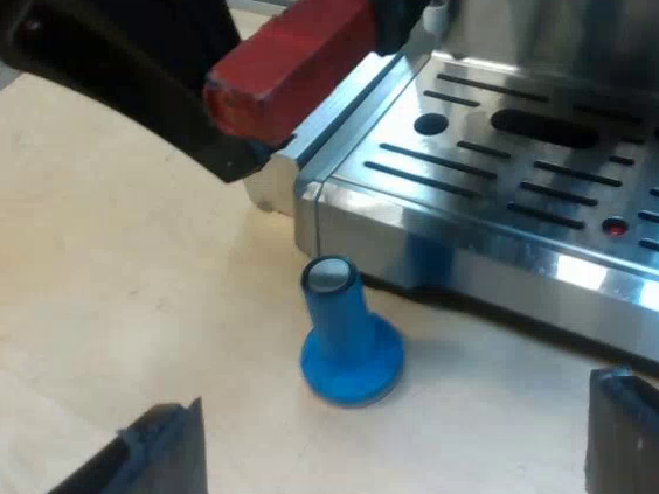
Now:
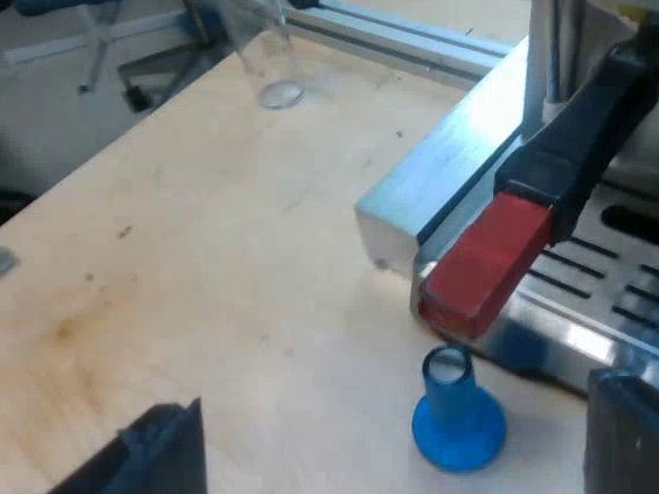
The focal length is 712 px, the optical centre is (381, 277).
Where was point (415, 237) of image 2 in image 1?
[294, 160]
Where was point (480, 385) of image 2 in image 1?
[374, 313]
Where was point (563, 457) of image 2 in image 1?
[468, 377]
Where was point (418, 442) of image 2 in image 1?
[308, 379]
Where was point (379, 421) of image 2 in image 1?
[264, 364]
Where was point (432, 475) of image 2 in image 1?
[325, 414]
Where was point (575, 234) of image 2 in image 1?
[464, 139]
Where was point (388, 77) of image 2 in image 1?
hidden
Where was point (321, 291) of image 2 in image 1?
[198, 239]
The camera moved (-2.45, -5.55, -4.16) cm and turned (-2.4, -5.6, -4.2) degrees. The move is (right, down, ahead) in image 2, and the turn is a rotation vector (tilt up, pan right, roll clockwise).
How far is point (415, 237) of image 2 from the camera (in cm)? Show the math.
In image 1: (294, 160)
Lens distortion: small
Without the rotation = (294, 160) rotated by (2.4, 5.6, 4.2) degrees = (373, 126)
Disparity in y = 126 - 237 = -111 px
Pixels from centre = 126 - 277 = -151 px
Depth = (focal length * move down - pixels from centre * move ahead) / disparity = (712 * (-5.55) - (-151) * (-4.16)) / (-111) = (-3951.6 - 628.16) / (-111) = -4579.76 / (-111) = 41.3 cm
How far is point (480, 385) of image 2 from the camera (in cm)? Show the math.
In image 1: (374, 313)
Lens distortion: small
Without the rotation = (374, 313) rotated by (2.4, 5.6, 4.2) degrees = (442, 285)
Disparity in y = 285 - 385 = -100 px
Pixels from centre = 285 - 277 = 8 px
Depth = (focal length * move down - pixels from centre * move ahead) / disparity = (712 * (-5.55) - 8 * (-4.16)) / (-100) = (-3951.6 - (-33.28)) / (-100) = -3918.32 / (-100) = 39.2 cm
